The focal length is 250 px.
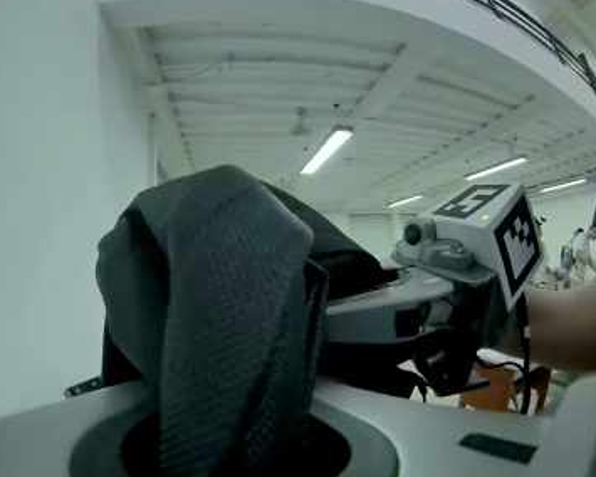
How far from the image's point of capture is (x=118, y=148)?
43.72 inches

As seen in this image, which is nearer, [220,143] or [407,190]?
[220,143]

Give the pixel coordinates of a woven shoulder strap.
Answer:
(227, 324)

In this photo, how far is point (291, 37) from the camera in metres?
1.55

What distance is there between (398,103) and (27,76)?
2911 millimetres

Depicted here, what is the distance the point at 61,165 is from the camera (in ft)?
1.95

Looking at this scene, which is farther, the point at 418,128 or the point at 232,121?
the point at 418,128

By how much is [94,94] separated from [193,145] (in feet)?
7.24

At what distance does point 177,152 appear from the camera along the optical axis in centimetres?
277.3

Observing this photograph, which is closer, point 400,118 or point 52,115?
point 52,115

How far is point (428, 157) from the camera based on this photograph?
402.2cm

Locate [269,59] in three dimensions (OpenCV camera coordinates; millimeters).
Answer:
(-148, -1368, 1733)

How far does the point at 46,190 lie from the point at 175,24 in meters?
1.43

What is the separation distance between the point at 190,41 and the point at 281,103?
1.09 m

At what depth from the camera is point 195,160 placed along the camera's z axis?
11.013 ft

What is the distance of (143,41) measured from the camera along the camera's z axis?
1.14 metres

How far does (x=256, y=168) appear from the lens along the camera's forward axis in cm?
392.7

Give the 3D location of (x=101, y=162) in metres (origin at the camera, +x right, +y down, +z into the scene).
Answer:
(-0.873, -0.373, 0.906)
